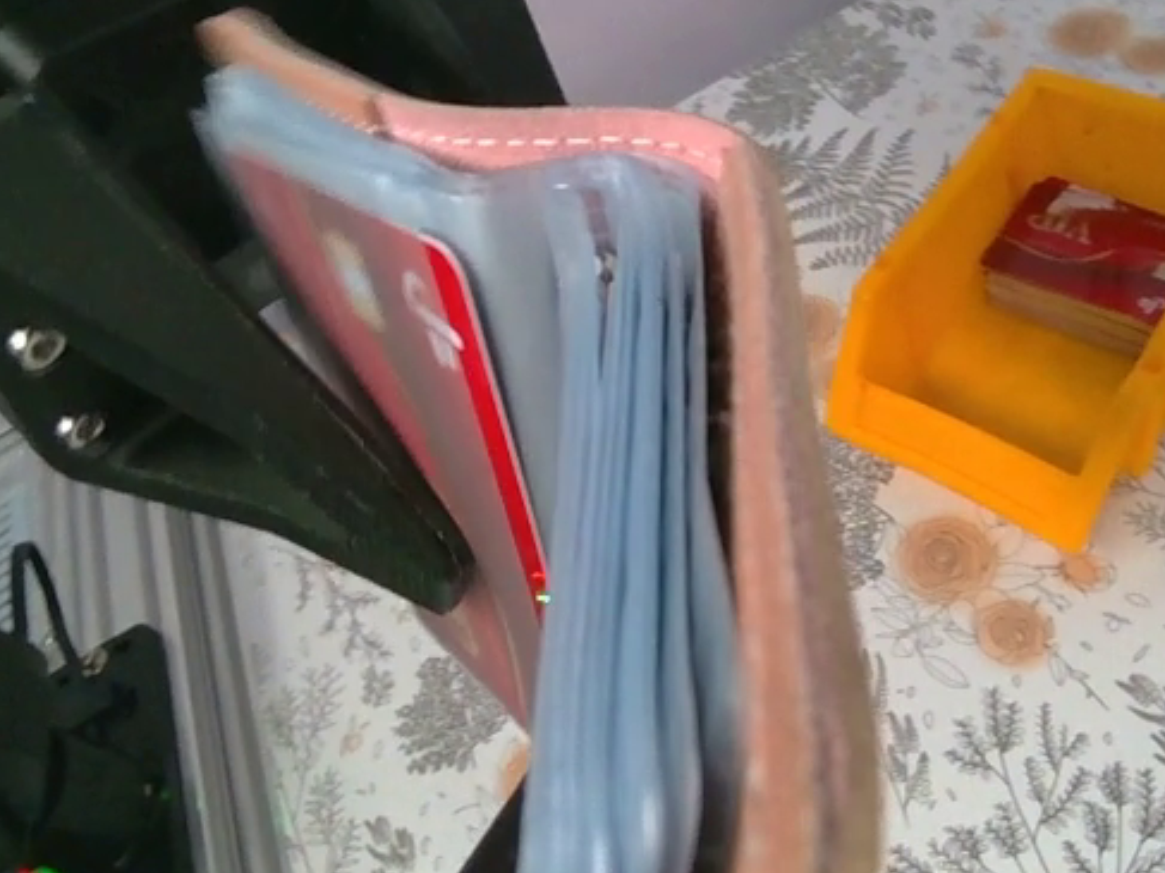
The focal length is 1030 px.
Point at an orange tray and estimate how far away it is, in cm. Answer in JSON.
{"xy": [919, 407], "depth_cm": 41.9}
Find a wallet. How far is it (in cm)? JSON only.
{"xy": [800, 869], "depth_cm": 5.7}
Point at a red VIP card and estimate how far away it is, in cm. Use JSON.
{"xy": [376, 281], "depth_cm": 10.7}
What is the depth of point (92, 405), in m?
0.144
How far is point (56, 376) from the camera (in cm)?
13.8
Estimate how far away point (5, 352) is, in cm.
13.1
